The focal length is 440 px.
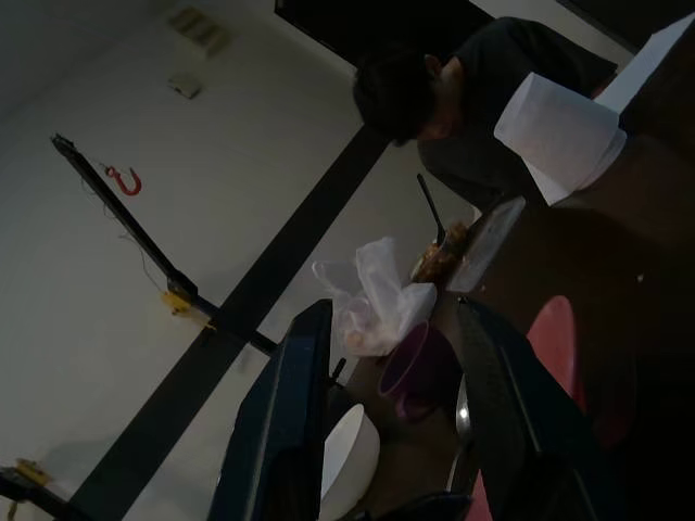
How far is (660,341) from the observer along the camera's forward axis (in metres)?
0.253

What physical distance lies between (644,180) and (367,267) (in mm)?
479

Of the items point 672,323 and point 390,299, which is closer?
point 672,323

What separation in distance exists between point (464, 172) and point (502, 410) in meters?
1.083

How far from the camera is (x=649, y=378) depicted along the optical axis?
24.2cm

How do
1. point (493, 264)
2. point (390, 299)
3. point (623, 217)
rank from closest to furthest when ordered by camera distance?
point (623, 217)
point (493, 264)
point (390, 299)

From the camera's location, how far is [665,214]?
322 millimetres

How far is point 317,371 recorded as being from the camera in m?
0.079

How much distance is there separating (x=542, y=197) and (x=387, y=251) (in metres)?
0.292

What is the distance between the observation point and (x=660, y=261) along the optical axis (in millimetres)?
296

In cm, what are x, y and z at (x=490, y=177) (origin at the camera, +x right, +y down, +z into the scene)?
(34.9, -18.1, 107.4)

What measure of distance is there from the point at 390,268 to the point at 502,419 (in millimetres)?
704

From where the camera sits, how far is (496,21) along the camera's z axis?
96.1 cm

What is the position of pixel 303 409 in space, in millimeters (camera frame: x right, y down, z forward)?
(-7, 25, 70)

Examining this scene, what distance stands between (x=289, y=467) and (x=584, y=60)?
3.594ft

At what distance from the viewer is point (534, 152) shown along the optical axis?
19.05 inches

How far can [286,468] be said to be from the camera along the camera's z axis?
0.214 ft

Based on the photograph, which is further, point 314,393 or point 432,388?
point 432,388

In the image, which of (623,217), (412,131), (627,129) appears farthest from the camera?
(412,131)

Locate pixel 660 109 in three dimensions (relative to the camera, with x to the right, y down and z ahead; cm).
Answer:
(30.7, -13.9, 43.1)

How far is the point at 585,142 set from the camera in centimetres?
45.8

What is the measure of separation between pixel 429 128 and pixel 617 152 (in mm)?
531

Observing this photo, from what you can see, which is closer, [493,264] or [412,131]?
[493,264]
